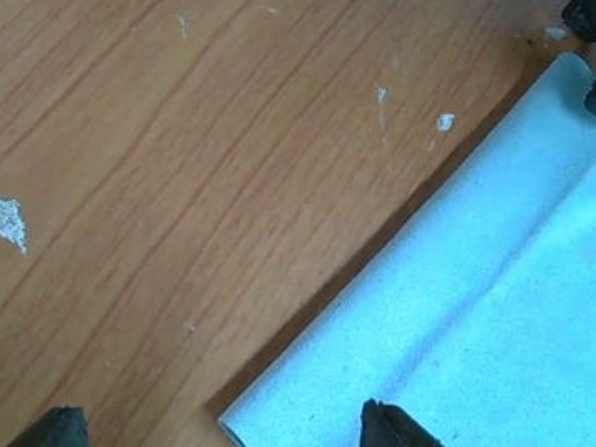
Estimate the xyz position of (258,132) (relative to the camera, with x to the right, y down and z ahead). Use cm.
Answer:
(-1.0, -2.2, 15.3)

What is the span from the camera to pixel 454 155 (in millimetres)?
170

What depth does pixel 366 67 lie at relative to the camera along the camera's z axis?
0.549ft

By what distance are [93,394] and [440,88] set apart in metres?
0.114

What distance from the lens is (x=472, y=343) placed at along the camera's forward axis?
157mm

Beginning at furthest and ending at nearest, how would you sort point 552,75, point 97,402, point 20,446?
point 552,75 → point 97,402 → point 20,446

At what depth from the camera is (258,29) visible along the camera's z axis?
0.160 m

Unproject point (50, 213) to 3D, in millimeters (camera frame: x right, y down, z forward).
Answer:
(-52, -2, 132)

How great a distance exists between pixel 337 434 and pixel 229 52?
0.298 feet

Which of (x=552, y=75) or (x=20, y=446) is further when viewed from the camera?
(x=552, y=75)

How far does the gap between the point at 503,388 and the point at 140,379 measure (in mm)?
84

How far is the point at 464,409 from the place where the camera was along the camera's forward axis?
0.500 feet

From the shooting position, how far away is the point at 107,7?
0.484ft

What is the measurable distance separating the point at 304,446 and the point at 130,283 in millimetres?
50

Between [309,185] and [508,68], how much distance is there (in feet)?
0.227

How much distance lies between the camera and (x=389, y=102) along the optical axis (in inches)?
6.58

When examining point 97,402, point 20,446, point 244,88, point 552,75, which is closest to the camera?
point 20,446

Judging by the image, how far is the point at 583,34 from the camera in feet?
0.630

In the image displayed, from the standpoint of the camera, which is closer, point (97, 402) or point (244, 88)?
point (97, 402)

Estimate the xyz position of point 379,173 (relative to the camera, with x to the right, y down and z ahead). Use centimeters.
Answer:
(1.9, -1.2, 16.1)

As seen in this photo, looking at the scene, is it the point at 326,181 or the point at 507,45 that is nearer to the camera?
the point at 326,181

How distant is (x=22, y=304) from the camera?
126 mm

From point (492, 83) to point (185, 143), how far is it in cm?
8.6
